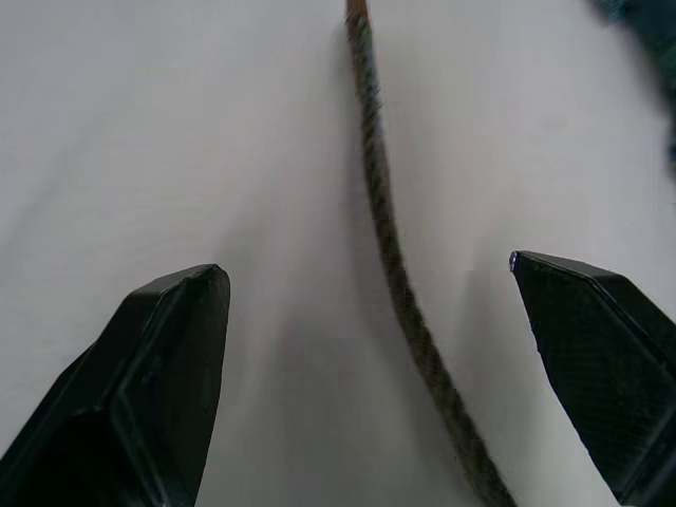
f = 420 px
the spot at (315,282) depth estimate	13 centimeters
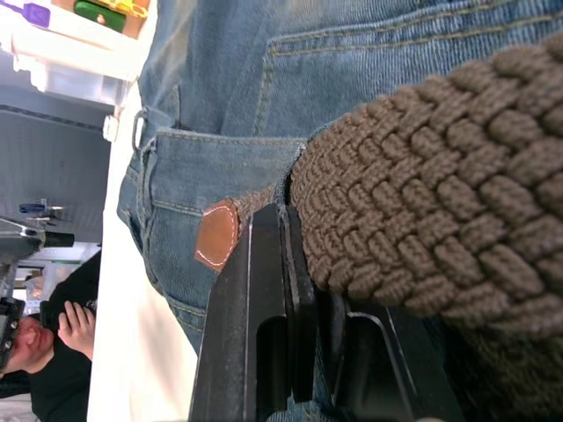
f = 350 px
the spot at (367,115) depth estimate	7 centimeters
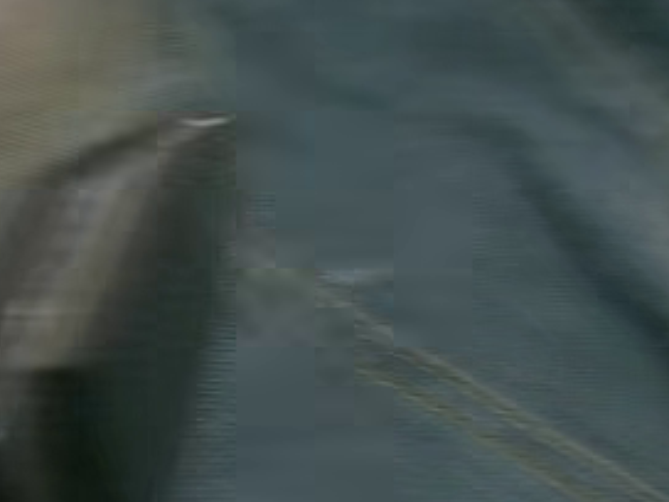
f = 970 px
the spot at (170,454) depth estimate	8 centimeters
